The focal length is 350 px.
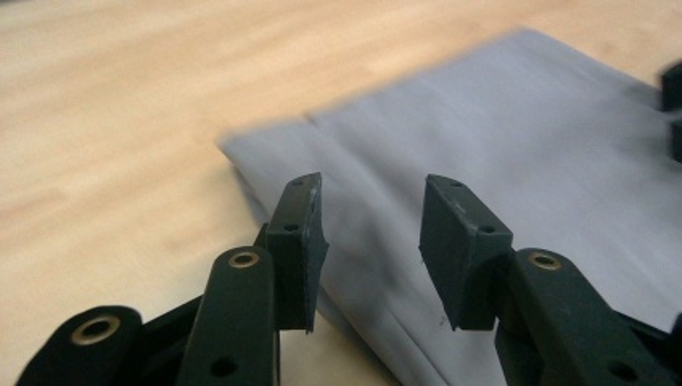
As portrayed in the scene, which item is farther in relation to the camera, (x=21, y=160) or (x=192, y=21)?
(x=192, y=21)

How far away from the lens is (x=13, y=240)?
153 millimetres

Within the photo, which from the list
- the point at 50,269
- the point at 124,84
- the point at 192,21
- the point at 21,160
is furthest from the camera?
the point at 192,21

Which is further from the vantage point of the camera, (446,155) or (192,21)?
(192,21)

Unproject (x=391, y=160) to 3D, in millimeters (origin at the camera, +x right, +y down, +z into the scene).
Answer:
(25, -17, 175)

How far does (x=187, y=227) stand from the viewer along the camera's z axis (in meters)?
0.158

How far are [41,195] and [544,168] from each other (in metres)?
0.249

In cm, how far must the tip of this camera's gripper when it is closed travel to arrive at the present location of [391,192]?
5.4

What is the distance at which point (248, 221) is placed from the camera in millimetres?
160

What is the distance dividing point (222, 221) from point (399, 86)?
0.128 meters

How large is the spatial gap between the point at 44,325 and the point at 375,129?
0.167 m

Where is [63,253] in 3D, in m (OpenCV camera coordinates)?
(-0.120, 0.026, 0.150)

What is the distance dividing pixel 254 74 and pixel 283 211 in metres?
0.164

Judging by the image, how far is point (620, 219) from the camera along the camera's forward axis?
0.540ft

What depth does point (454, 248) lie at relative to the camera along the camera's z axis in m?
0.078

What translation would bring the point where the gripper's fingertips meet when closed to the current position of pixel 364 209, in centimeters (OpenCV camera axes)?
(0.1, 0.0, 4.5)

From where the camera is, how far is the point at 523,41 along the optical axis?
24.3 centimetres

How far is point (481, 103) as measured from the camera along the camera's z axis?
0.673 feet

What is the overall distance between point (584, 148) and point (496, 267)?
0.521ft

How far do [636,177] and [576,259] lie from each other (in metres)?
0.067

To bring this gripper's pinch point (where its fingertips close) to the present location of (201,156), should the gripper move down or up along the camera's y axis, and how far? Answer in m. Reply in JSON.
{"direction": "up", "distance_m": 0.026}

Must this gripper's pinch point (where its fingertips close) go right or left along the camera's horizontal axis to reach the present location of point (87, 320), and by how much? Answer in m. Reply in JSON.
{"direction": "left", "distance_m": 0.051}

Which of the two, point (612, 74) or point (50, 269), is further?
point (612, 74)

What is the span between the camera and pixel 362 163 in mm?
175

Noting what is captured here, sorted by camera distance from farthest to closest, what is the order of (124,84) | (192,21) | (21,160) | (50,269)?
1. (192,21)
2. (124,84)
3. (21,160)
4. (50,269)

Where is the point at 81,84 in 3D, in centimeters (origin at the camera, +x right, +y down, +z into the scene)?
(-15.7, -6.6, 20.9)

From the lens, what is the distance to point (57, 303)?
5.46 inches
